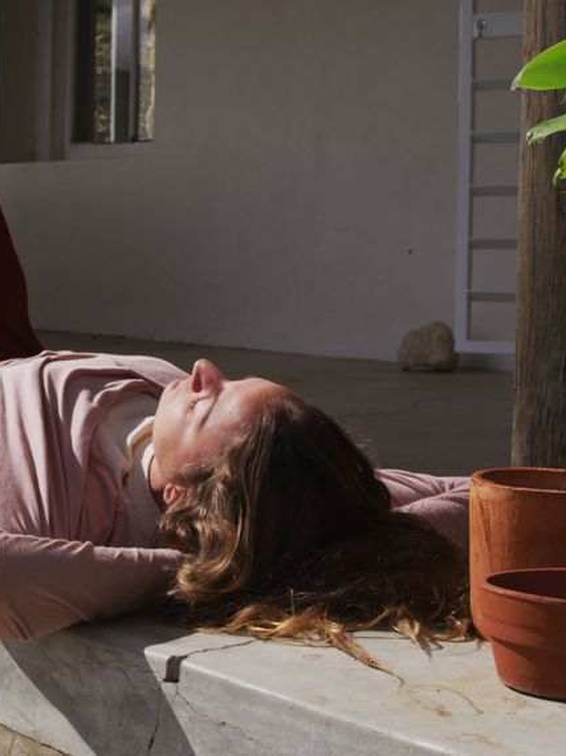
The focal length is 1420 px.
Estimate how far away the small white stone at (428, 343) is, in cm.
535.9
